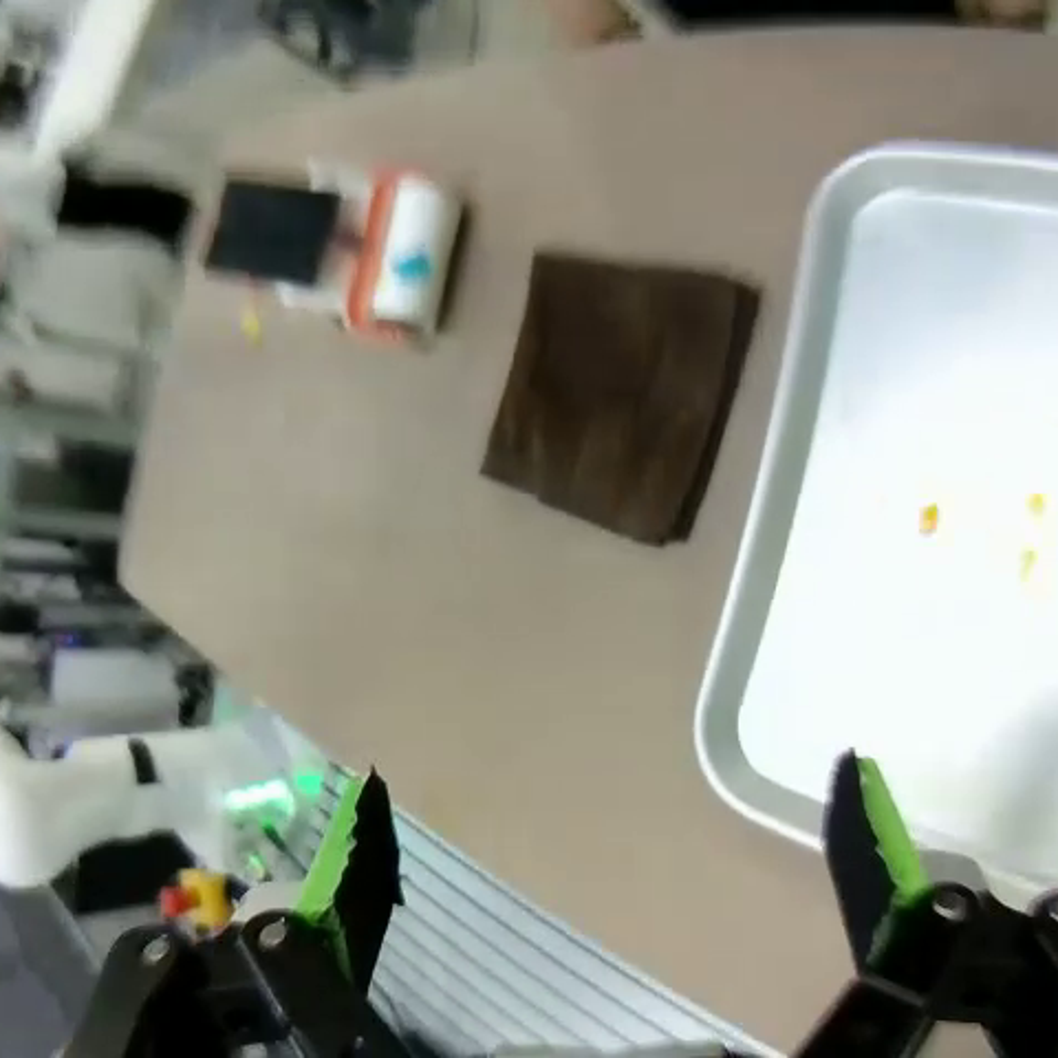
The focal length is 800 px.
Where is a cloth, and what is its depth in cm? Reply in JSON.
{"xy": [620, 397], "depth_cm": 46.3}
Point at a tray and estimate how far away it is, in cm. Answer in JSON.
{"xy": [792, 574], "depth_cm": 39.4}
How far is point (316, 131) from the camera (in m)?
0.724
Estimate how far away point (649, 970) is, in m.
0.430
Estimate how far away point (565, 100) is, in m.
0.514
